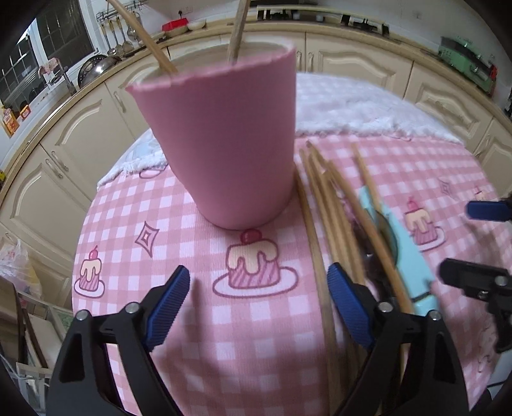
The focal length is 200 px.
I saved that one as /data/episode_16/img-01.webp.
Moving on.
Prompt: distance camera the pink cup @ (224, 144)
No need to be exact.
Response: The z-distance from the camera to the pink cup @ (224, 144) is 8 cm.

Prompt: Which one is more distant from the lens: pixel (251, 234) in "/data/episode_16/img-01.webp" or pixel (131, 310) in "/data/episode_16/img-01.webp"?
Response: Comparing how far pixel (251, 234) in "/data/episode_16/img-01.webp" and pixel (131, 310) in "/data/episode_16/img-01.webp" are from the camera, the farther is pixel (251, 234) in "/data/episode_16/img-01.webp".

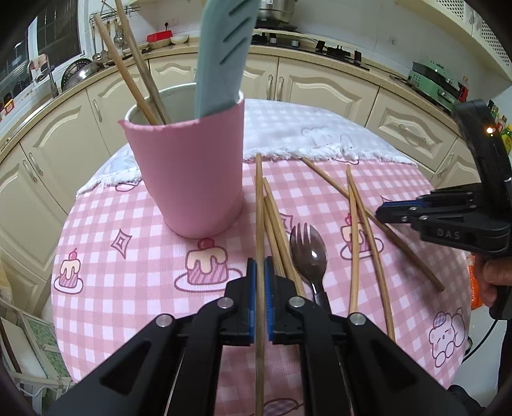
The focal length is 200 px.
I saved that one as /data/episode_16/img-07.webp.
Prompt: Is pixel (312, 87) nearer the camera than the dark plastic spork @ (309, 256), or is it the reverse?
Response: Between pixel (312, 87) and the dark plastic spork @ (309, 256), the one closer to the camera is the dark plastic spork @ (309, 256).

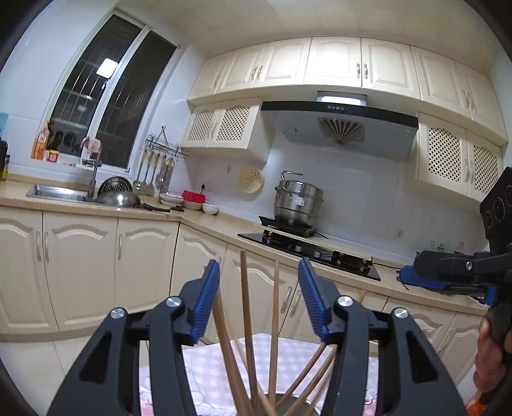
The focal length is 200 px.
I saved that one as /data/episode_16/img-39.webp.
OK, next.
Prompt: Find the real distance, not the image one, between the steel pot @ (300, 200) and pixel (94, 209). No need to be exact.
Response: Going straight from the steel pot @ (300, 200) to pixel (94, 209) covers 106 cm.

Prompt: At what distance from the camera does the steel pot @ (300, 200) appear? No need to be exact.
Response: Measured from the camera, the steel pot @ (300, 200) is 105 cm away.

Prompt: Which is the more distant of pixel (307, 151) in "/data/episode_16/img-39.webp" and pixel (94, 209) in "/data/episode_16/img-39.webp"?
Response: Measured from the camera, the farther of pixel (307, 151) in "/data/episode_16/img-39.webp" and pixel (94, 209) in "/data/episode_16/img-39.webp" is pixel (307, 151) in "/data/episode_16/img-39.webp".

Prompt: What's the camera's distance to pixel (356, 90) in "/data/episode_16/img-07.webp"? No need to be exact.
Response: Looking through the camera, pixel (356, 90) in "/data/episode_16/img-07.webp" is about 57 cm away.

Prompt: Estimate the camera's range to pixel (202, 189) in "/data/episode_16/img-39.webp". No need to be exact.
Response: Pixel (202, 189) in "/data/episode_16/img-39.webp" has a depth from the camera of 188 cm.

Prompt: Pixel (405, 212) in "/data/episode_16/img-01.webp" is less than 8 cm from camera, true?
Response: No

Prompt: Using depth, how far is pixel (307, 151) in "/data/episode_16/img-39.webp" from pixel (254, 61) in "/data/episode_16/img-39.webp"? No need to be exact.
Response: From pixel (307, 151) in "/data/episode_16/img-39.webp" to pixel (254, 61) in "/data/episode_16/img-39.webp" it is 85 cm.

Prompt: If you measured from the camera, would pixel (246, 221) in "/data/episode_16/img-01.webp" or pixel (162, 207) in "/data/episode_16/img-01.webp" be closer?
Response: Between pixel (246, 221) in "/data/episode_16/img-01.webp" and pixel (162, 207) in "/data/episode_16/img-01.webp", the lens is nearest to pixel (246, 221) in "/data/episode_16/img-01.webp".

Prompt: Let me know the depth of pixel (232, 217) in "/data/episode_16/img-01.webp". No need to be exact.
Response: The image puts pixel (232, 217) in "/data/episode_16/img-01.webp" at a depth of 13 cm.

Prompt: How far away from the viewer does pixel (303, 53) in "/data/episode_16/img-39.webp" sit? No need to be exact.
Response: Relative to the camera, pixel (303, 53) in "/data/episode_16/img-39.webp" sits at a depth of 101 cm.

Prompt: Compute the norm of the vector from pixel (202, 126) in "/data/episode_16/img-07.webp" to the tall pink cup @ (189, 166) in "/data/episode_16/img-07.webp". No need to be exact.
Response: Measured in 3D, the distance from pixel (202, 126) in "/data/episode_16/img-07.webp" to the tall pink cup @ (189, 166) in "/data/episode_16/img-07.webp" is 3 cm.

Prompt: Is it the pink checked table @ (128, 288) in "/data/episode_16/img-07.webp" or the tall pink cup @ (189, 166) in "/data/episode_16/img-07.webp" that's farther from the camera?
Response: Depth comparison of the pink checked table @ (128, 288) in "/data/episode_16/img-07.webp" and the tall pink cup @ (189, 166) in "/data/episode_16/img-07.webp": the farther is the pink checked table.

